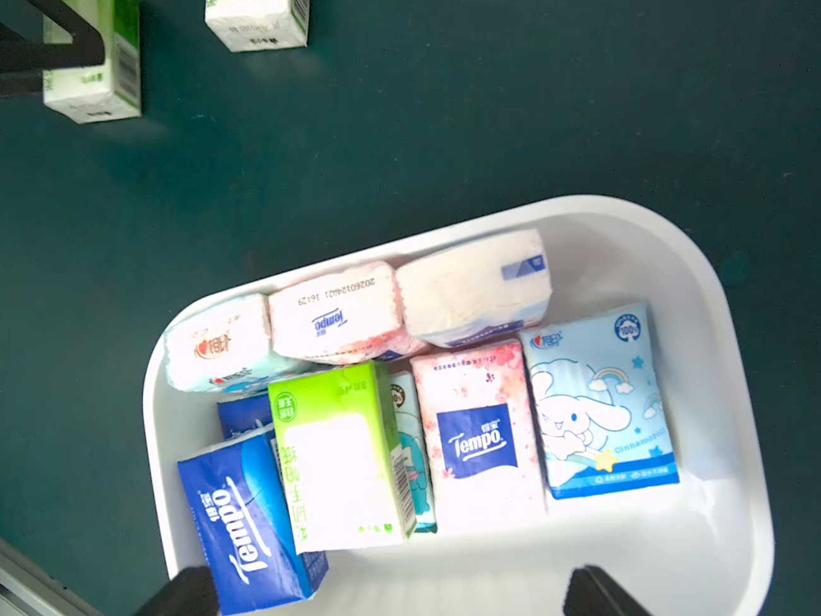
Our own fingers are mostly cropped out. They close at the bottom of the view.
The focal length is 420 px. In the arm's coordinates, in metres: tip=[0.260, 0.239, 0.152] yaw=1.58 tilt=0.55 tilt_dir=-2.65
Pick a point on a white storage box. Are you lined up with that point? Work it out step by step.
White storage box: pixel (441, 610)
Spot straight below the gripper: (448, 480)
Error right in the picture ≈ -0.005 m
Error up in the picture ≈ -0.062 m
Picture right, in the arm's axes = (cos(yaw), sin(yaw)) = (cos(1.58), sin(1.58)) = (-0.009, 1.000)
Picture up, in the arm's axes = (-sin(yaw), cos(yaw)) = (-1.000, -0.009)
Move = error right * picture right + error up * picture up = -0.005 * (-0.009, 1.000) + (-0.062) * (-1.000, -0.009) = (0.062, -0.004) m
Target = tip + move = (0.260, 0.239) + (0.062, -0.004) = (0.322, 0.235) m
Distance to move = sqrt(0.062^2 + (-0.004)^2) = 0.062 m
Lined up (within 0.02 m)? 0.062 >= 0.02, so no
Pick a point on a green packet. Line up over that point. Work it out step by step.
Green packet: pixel (332, 410)
Spot straight below the gripper: (448, 480)
Error right in the picture ≈ -0.047 m
Error up in the picture ≈ 0.032 m
Picture right, in the arm's axes = (cos(yaw), sin(yaw)) = (cos(1.58), sin(1.58)) = (-0.009, 1.000)
Picture up, in the arm's axes = (-sin(yaw), cos(yaw)) = (-1.000, -0.009)
Move = error right * picture right + error up * picture up = -0.047 * (-0.009, 1.000) + 0.032 * (-1.000, -0.009) = (-0.032, -0.047) m
Target = tip + move = (0.260, 0.239) + (-0.032, -0.047) = (0.228, 0.192) m
Distance to move = sqrt((-0.032)^2 + (-0.047)^2) = 0.057 m
Lined up before the move (within 0.02 m)? 0.057 >= 0.02, so no
